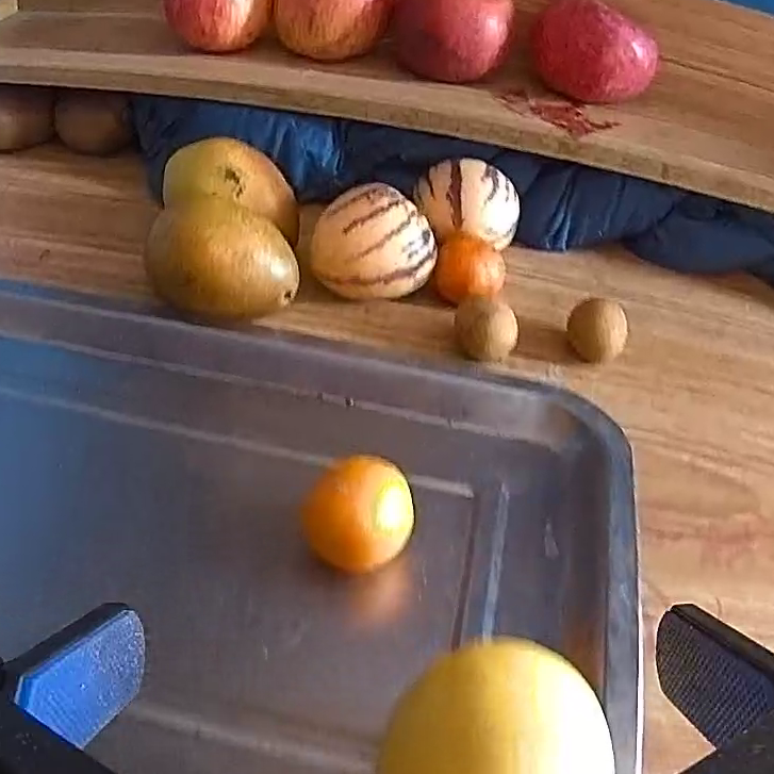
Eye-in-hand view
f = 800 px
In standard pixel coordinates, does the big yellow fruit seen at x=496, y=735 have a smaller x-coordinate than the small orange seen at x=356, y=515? No.
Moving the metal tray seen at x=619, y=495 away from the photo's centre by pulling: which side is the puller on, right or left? Right.
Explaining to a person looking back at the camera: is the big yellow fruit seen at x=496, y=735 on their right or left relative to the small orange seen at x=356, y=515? Left.
